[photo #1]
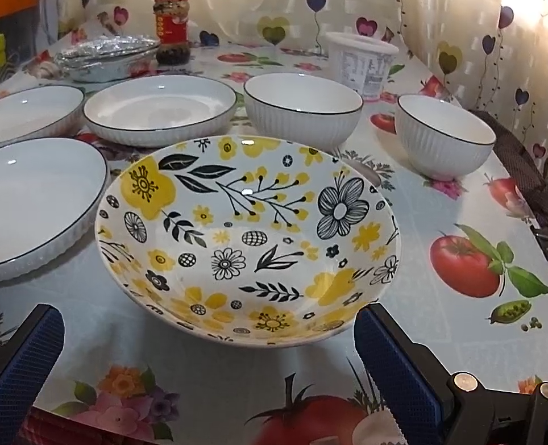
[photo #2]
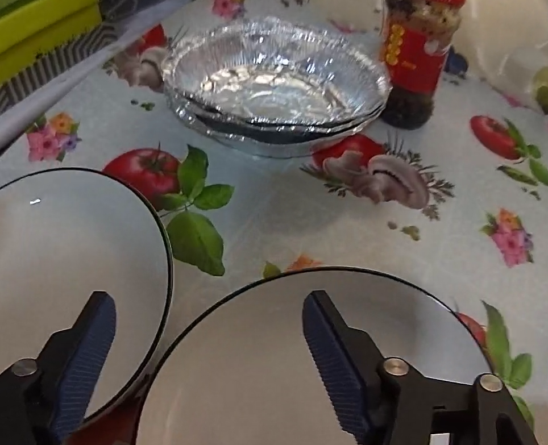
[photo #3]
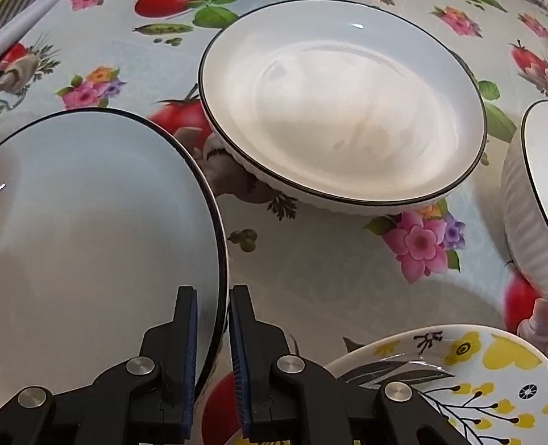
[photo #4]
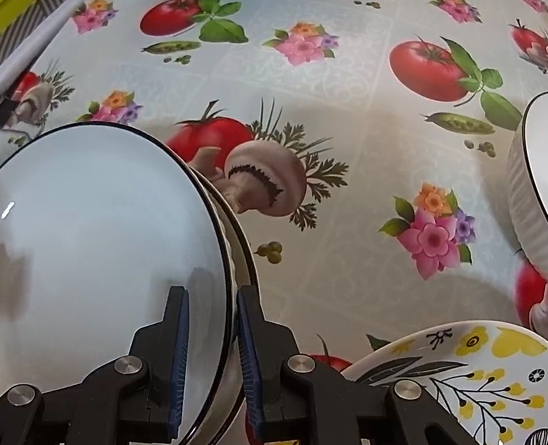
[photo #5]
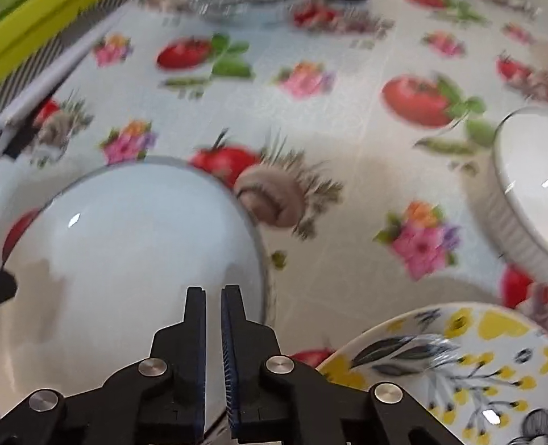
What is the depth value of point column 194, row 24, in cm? Estimated at 38.1 cm.
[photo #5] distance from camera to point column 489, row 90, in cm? The depth is 28.7 cm.
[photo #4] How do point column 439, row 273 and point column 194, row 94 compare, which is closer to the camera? It's point column 439, row 273.
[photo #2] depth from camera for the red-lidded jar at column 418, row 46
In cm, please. 23.5 cm, roughly.
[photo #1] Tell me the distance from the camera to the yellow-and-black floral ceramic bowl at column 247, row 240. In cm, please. Estimated at 23.7 cm.
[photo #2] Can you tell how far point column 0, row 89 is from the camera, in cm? Roughly 27.4 cm.
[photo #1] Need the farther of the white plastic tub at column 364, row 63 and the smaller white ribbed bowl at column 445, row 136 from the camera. The white plastic tub sits farther back.
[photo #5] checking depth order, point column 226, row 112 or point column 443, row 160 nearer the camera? Point column 443, row 160, it seems.
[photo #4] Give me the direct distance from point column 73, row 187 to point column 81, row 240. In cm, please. Estimated: 2.7 cm.
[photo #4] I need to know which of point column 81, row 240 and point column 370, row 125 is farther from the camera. Point column 370, row 125 sits farther back.
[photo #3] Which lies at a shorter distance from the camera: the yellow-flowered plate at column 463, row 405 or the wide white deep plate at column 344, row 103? The yellow-flowered plate, I think.
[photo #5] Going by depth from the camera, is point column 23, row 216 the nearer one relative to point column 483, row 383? no
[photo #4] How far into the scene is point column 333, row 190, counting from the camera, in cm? It's roughly 20.5 cm from the lens.
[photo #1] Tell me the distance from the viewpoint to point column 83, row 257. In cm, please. Depth: 21.5 cm.
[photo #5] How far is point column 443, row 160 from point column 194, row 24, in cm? It's about 33.2 cm.
